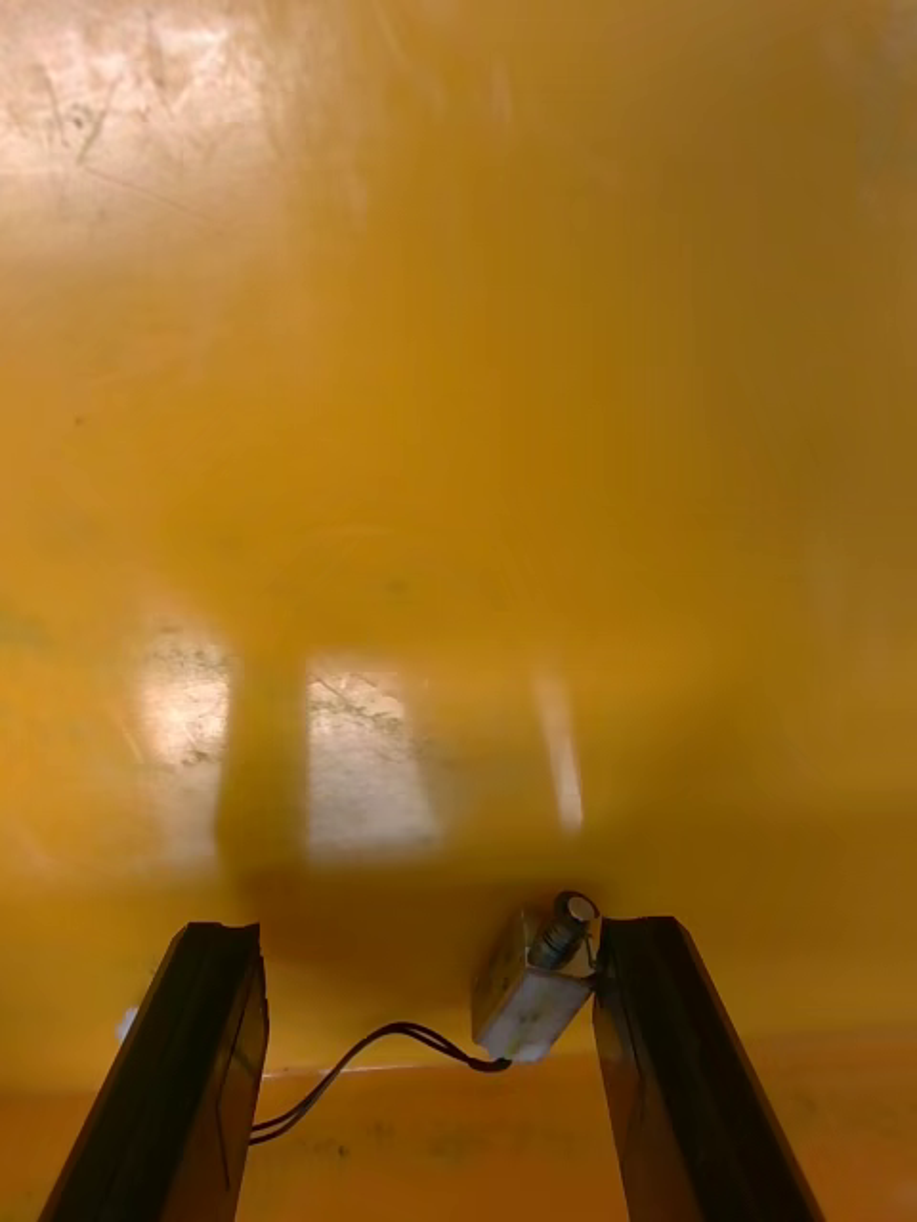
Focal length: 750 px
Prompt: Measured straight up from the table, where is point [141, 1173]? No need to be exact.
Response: 38 mm

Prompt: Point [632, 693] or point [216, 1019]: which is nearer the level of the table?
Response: Point [632, 693]

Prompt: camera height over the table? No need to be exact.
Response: 70 mm

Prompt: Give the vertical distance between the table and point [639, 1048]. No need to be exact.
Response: 25 mm

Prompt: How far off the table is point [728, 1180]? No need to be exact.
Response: 39 mm

